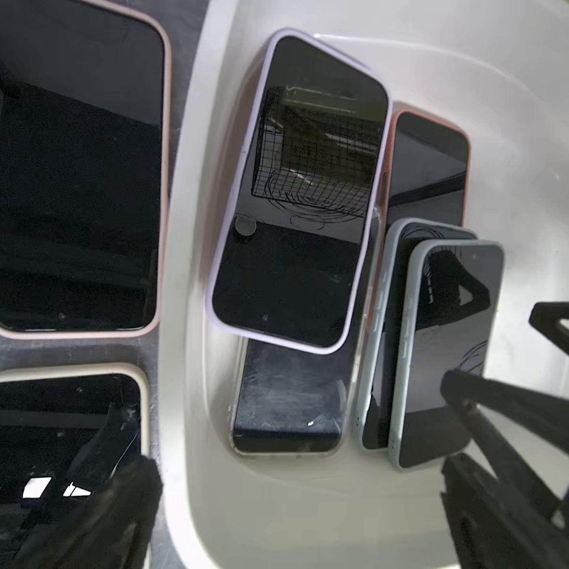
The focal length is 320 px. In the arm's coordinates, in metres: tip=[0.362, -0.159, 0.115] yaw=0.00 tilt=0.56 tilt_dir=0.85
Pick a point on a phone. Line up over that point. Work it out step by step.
Phone: pixel (290, 247)
Spot straight below the gripper: (239, 377)
Gap right in the image ≈ 0.024 m
Gap up in the image ≈ 0.065 m
Image right, in the arm's axes = (cos(yaw), sin(yaw)) = (cos(0.00), sin(0.00)) = (1.000, 0.000)
Image up, in the arm's axes = (-sin(yaw), cos(yaw)) = (0.000, 1.000)
Move = gap right × image right + gap up × image up = 0.024 × (1.000, 0.000) + 0.065 × (0.000, 1.000) = (0.024, 0.065) m
Target = tip + move = (0.362, -0.159) + (0.024, 0.065) = (0.386, -0.094) m
Distance to move = √(0.024² + 0.065²) = 0.069 m
Already lined up (within 0.02 m)? 0.069 ≥ 0.02, so no
